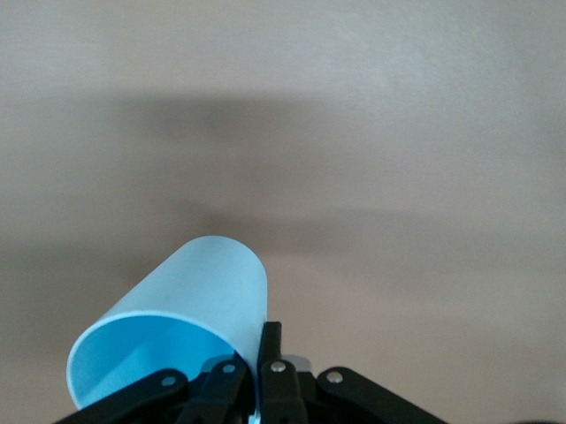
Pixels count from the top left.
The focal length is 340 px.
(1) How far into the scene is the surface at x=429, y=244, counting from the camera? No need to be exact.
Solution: ~11 inches
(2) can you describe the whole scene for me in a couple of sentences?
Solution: a black gripper with visible screws reaches in from the bottom of the view, with a light blue cup tilted at its fingers so the open end faces down and to the left. behind it is a plain greyish-beige surface with soft, blurry shadows across it.
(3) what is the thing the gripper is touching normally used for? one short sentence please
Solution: it's a cup, normally used for holding drinks.
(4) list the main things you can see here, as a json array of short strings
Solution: ["light blue cup", "black gripper", "plain greyish-beige surface"]
